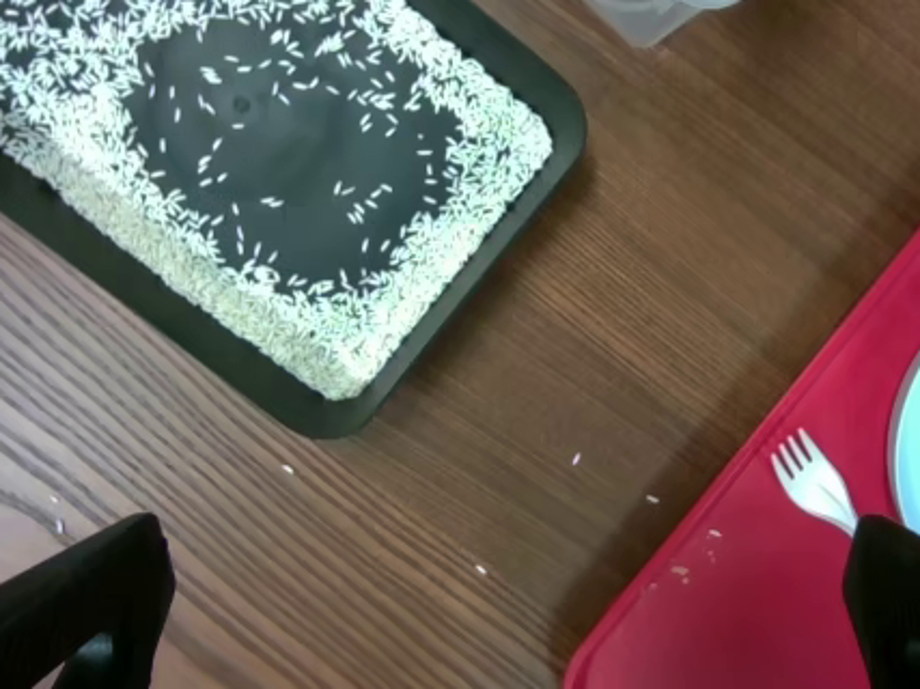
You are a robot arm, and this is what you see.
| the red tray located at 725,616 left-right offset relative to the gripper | 10.8 centimetres to the right |
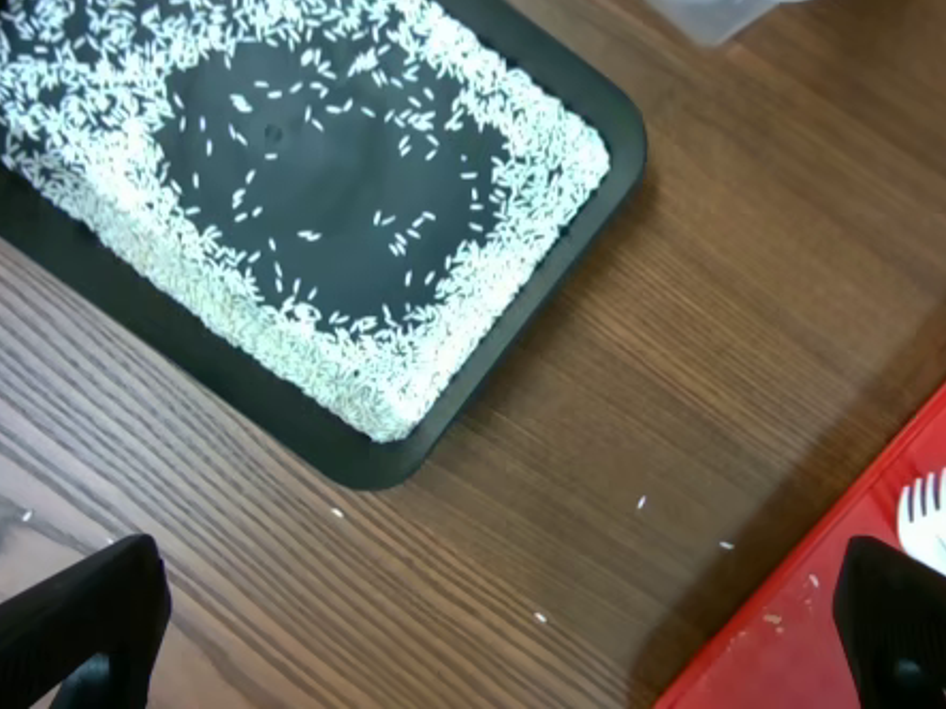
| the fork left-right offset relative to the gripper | 18.7 centimetres to the right |
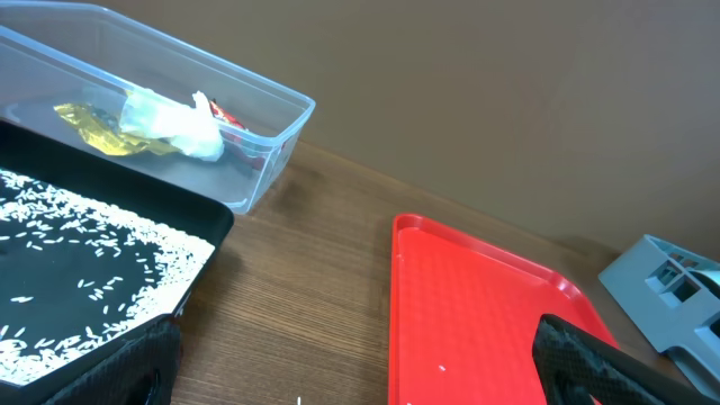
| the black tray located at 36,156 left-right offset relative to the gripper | 27.5 centimetres to the left |
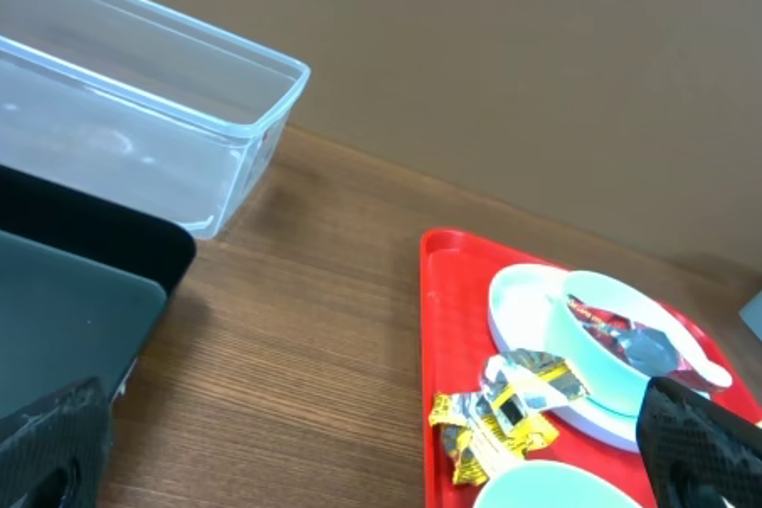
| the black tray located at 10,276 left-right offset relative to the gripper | 20.3 centimetres to the left |
